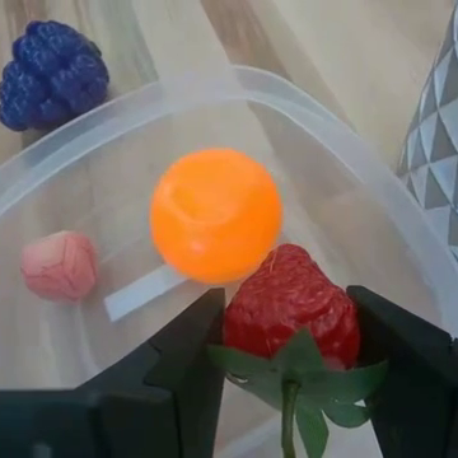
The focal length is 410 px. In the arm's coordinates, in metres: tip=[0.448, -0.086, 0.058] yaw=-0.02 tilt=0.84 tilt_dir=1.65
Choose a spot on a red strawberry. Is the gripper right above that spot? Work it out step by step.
Red strawberry: at (291, 309)
Where the gripper would land: (286, 301)
Offset right in the picture ~ 0.001 m
Offset up in the picture ~ -0.009 m
Picture right, in the arm's axes = (cos(yaw), sin(yaw)) = (cos(-0.02), sin(-0.02)) = (1.000, -0.020)
Picture up, in the arm's axes = (-sin(yaw), cos(yaw)) = (0.020, 1.000)
Move = offset right * picture right + offset up * picture up = 0.001 * (1.000, -0.020) + (-0.009) * (0.020, 1.000) = (0.001, -0.009) m
Goal = tip + move = (0.448, -0.086) + (0.001, -0.009) = (0.449, -0.095) m
Distance to move = sqrt(0.001**2 + (-0.009)**2) = 0.009 m
Lined up (within 0.02 m)? 0.009 < 0.02, so yes
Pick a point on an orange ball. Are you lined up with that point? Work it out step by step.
Orange ball: at (215, 213)
Where the gripper would land: (286, 301)
Offset right in the picture ~ -0.024 m
Offset up in the picture ~ 0.040 m
Picture right, in the arm's axes = (cos(yaw), sin(yaw)) = (cos(-0.02), sin(-0.02)) = (1.000, -0.020)
Picture up, in the arm's axes = (-sin(yaw), cos(yaw)) = (0.020, 1.000)
Move = offset right * picture right + offset up * picture up = -0.024 * (1.000, -0.020) + 0.040 * (0.020, 1.000) = (-0.023, 0.040) m
Goal = tip + move = (0.448, -0.086) + (-0.023, 0.040) = (0.425, -0.046) m
Distance to move = sqrt((-0.023)**2 + 0.040**2) = 0.046 m
Lined up (within 0.02 m)? 0.046 >= 0.02, so no
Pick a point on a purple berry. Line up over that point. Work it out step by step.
Purple berry: at (51, 76)
Where the gripper would land: (286, 301)
Offset right in the picture ~ -0.116 m
Offset up in the picture ~ 0.133 m
Picture right, in the arm's axes = (cos(yaw), sin(yaw)) = (cos(-0.02), sin(-0.02)) = (1.000, -0.020)
Picture up, in the arm's axes = (-sin(yaw), cos(yaw)) = (0.020, 1.000)
Move = offset right * picture right + offset up * picture up = -0.116 * (1.000, -0.020) + 0.133 * (0.020, 1.000) = (-0.113, 0.135) m
Goal = tip + move = (0.448, -0.086) + (-0.113, 0.135) = (0.335, 0.049) m
Distance to move = sqrt((-0.113)**2 + 0.135**2) = 0.176 m
Lined up before the move (within 0.02 m)? 0.176 >= 0.02, so no
